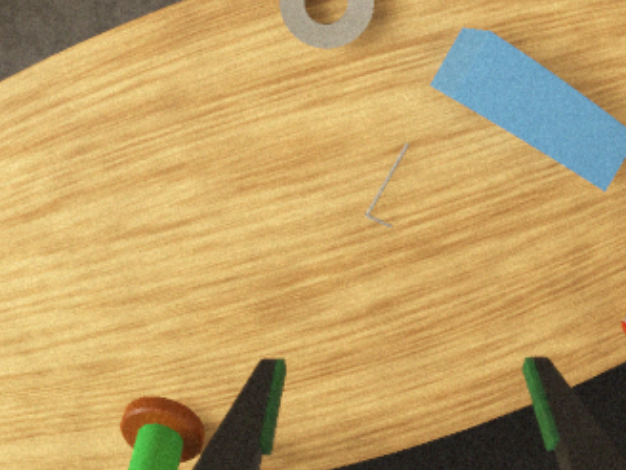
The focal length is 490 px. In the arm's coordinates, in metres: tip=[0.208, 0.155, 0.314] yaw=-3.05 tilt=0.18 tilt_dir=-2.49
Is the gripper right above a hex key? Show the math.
Hex key: pixel (384, 188)
Going straight down, the gripper lands at: (334, 134)
Gap right in the image: about 0.039 m
Gap up in the image: about -0.045 m
Image right, in the arm's axes = (cos(yaw), sin(yaw)) = (cos(-3.05), sin(-3.05)) = (-0.996, -0.091)
Image up, in the arm's axes = (-sin(yaw), cos(yaw)) = (0.091, -0.996)
Move = gap right * image right + gap up * image up = 0.039 * (-0.996, -0.091) + (-0.045) * (0.091, -0.996) = (-0.043, 0.041) m
New position = tip + move = (0.208, 0.155) + (-0.043, 0.041) = (0.165, 0.196) m
Length of the move = sqrt((-0.043)^2 + 0.041^2) = 0.059 m
Lined up (within 0.02 m)? 0.059 >= 0.02, so no
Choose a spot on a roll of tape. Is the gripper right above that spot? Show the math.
Roll of tape: pixel (355, 0)
Going straight down, the gripper lands at: (334, 134)
Gap right in the image: about 0.013 m
Gap up in the image: about 0.100 m
Image right, in the arm's axes = (cos(yaw), sin(yaw)) = (cos(-3.05), sin(-3.05)) = (-0.996, -0.091)
Image up, in the arm's axes = (-sin(yaw), cos(yaw)) = (0.091, -0.996)
Move = gap right * image right + gap up * image up = 0.013 * (-0.996, -0.091) + 0.100 * (0.091, -0.996) = (-0.004, -0.101) m
New position = tip + move = (0.208, 0.155) + (-0.004, -0.101) = (0.204, 0.054) m
Length of the move = sqrt((-0.004)^2 + (-0.101)^2) = 0.101 m
Lined up (within 0.02 m)? 0.101 >= 0.02, so no
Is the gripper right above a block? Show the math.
Block: pixel (533, 106)
Going straight down, the gripper lands at: (334, 134)
Gap right in the image: about 0.133 m
Gap up in the image: about 0.033 m
Image right, in the arm's axes = (cos(yaw), sin(yaw)) = (cos(-3.05), sin(-3.05)) = (-0.996, -0.091)
Image up, in the arm's axes = (-sin(yaw), cos(yaw)) = (0.091, -0.996)
Move = gap right * image right + gap up * image up = 0.133 * (-0.996, -0.091) + 0.033 * (0.091, -0.996) = (-0.129, -0.045) m
New position = tip + move = (0.208, 0.155) + (-0.129, -0.045) = (0.079, 0.110) m
Length of the move = sqrt((-0.129)^2 + (-0.045)^2) = 0.137 m
Lined up (within 0.02 m)? 0.137 >= 0.02, so no
